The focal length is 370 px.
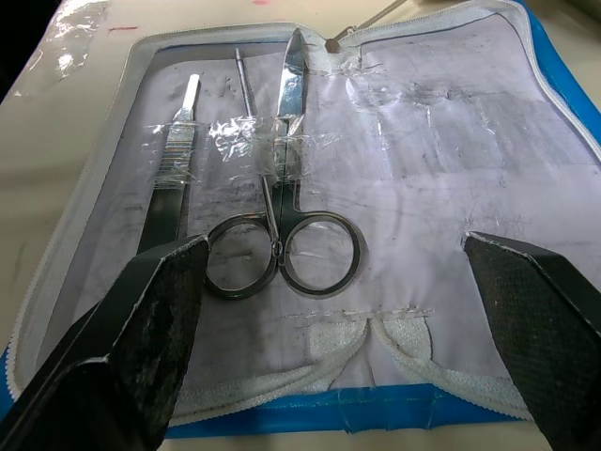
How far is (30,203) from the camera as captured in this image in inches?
4.89

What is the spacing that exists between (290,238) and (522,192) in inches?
2.83

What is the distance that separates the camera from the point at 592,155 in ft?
0.385

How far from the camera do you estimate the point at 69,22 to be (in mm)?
209

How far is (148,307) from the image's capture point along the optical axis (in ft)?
0.211

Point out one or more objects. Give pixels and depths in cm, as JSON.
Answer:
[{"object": "flat handle", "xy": [174, 183], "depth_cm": 12.2}]

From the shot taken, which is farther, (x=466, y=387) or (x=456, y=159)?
(x=456, y=159)

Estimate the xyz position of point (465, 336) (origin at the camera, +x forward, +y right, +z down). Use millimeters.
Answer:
(86, 39, 27)

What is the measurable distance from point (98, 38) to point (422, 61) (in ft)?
0.557

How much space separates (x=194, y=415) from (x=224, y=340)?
1.8 cm

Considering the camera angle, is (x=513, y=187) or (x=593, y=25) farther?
(x=593, y=25)

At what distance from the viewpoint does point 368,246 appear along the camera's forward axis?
0.103 m

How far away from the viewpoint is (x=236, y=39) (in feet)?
0.560

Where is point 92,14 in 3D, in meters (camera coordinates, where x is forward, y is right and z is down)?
(0.214, -0.123, -0.123)

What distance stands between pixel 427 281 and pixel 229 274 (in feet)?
0.175

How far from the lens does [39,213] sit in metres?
0.121

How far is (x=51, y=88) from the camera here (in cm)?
16.8

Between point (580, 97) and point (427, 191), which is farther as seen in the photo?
point (580, 97)
